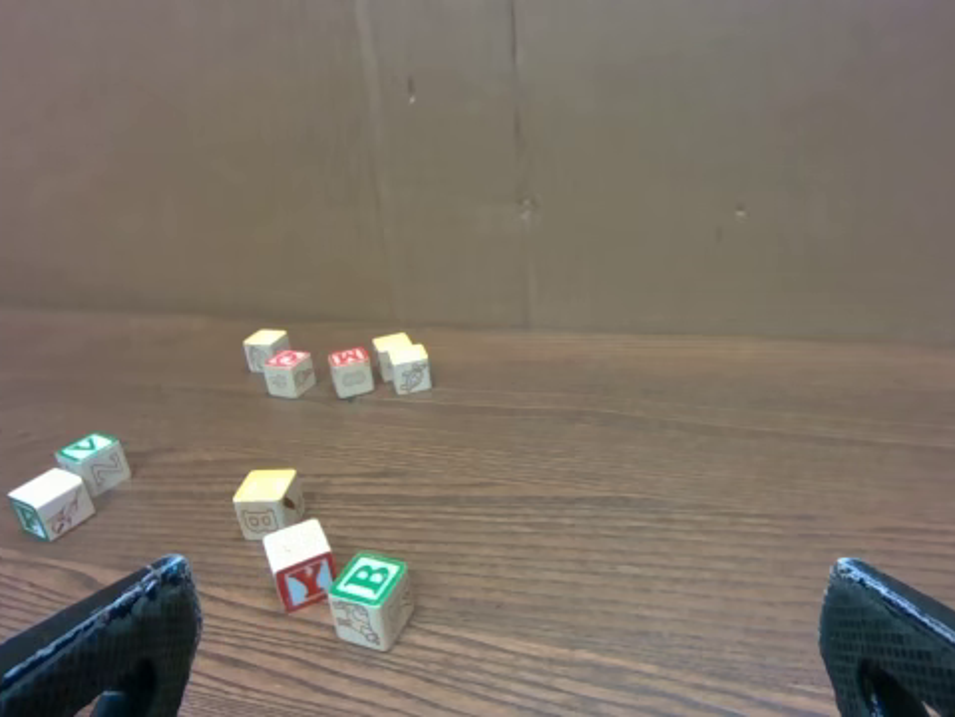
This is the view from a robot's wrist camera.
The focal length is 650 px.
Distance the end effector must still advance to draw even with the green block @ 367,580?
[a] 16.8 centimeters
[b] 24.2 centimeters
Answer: a
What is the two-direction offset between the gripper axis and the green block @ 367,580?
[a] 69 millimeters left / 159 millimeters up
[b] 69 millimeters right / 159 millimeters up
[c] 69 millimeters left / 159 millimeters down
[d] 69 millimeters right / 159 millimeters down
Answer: c
